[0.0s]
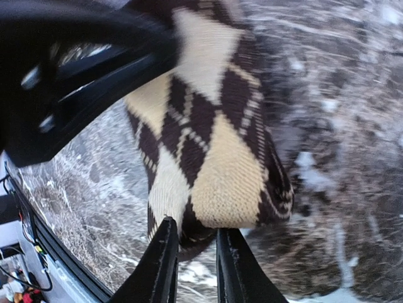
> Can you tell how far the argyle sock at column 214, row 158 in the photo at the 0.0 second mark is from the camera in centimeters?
8.0cm
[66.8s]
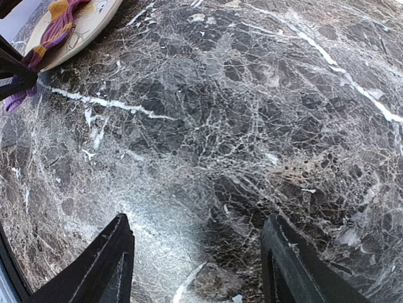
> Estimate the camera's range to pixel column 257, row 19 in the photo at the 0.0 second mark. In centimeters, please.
8.4cm
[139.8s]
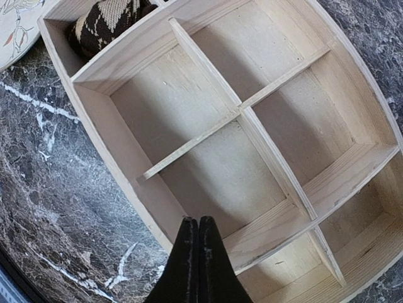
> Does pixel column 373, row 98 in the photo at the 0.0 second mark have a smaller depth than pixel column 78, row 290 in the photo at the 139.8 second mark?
Yes
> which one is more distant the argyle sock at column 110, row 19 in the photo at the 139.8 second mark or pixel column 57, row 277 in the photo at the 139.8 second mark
Pixel column 57, row 277 in the photo at the 139.8 second mark
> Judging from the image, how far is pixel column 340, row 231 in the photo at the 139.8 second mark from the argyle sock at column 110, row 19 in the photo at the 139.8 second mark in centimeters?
24.6cm
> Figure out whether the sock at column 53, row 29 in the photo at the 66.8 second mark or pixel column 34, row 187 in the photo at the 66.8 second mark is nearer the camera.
Pixel column 34, row 187 in the photo at the 66.8 second mark
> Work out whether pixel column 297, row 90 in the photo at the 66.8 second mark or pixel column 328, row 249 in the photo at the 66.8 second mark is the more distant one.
Pixel column 297, row 90 in the photo at the 66.8 second mark
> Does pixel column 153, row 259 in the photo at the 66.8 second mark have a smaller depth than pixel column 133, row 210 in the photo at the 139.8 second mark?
Yes
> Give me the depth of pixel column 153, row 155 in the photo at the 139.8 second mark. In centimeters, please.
16.5cm
